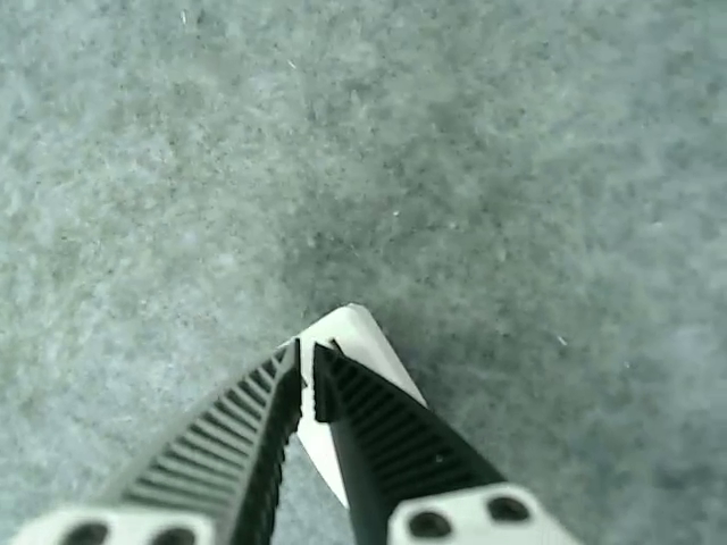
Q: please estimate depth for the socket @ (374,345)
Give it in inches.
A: approx. 5 inches
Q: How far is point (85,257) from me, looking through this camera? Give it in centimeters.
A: approx. 15 centimeters
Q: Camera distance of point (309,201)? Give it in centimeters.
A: approx. 14 centimeters
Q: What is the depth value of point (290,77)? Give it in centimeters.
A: approx. 14 centimeters
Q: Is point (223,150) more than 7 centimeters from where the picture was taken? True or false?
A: true
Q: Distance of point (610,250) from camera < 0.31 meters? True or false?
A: true
